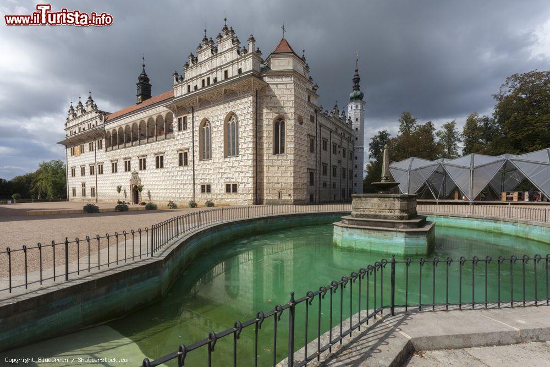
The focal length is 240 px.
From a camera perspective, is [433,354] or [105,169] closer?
[433,354]

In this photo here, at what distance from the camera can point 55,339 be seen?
12.4 ft

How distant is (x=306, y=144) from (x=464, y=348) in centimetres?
2119

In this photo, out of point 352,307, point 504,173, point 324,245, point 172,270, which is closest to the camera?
point 352,307

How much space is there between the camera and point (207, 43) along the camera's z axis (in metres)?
24.3

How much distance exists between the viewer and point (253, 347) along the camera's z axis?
3963mm

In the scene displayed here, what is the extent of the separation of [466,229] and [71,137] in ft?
178

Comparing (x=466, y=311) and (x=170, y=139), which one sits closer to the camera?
(x=466, y=311)

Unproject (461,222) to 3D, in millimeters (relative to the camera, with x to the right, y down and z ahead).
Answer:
(11078, 2324, 14188)

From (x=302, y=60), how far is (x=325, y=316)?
2319 cm

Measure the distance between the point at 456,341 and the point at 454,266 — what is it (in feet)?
20.4

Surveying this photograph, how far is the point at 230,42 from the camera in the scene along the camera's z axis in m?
22.5

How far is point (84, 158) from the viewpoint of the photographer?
132ft

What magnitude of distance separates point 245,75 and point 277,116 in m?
4.49

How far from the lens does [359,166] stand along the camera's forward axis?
4428 centimetres

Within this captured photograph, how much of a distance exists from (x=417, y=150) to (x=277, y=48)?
2527 cm

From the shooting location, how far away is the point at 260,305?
5.35 meters

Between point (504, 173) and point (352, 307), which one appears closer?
point (352, 307)

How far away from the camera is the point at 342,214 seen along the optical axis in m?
16.3

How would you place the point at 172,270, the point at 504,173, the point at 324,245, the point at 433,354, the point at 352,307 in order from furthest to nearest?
the point at 504,173 → the point at 324,245 → the point at 172,270 → the point at 352,307 → the point at 433,354

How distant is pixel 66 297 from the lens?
394cm

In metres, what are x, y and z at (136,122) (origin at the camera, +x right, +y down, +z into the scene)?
(-18.77, -8.25, 32.22)

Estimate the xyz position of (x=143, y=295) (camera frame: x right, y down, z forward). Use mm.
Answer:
(-2816, 2387, 5098)
